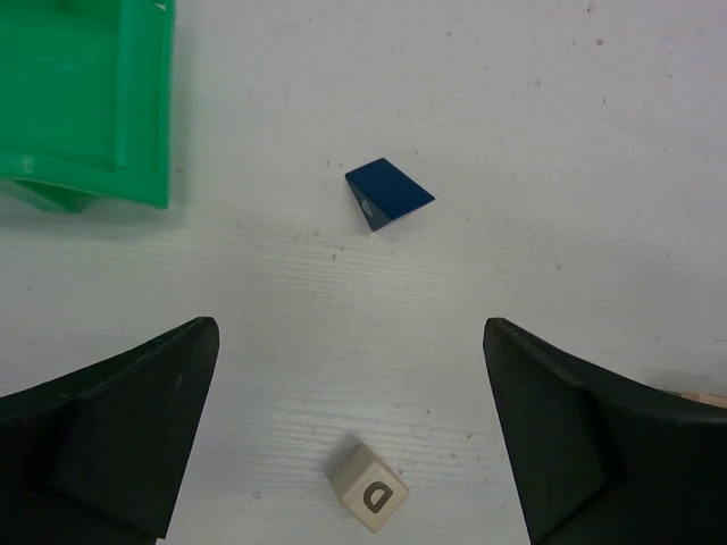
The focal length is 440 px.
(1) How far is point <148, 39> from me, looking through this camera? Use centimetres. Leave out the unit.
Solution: 21.8
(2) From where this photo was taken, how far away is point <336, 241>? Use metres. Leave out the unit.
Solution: 0.275
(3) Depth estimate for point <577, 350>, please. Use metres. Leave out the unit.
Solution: 0.316
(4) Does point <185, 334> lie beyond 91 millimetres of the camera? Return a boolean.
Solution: true
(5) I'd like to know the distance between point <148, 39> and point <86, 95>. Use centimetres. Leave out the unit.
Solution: 5.5
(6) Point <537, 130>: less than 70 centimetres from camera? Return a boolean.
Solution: true
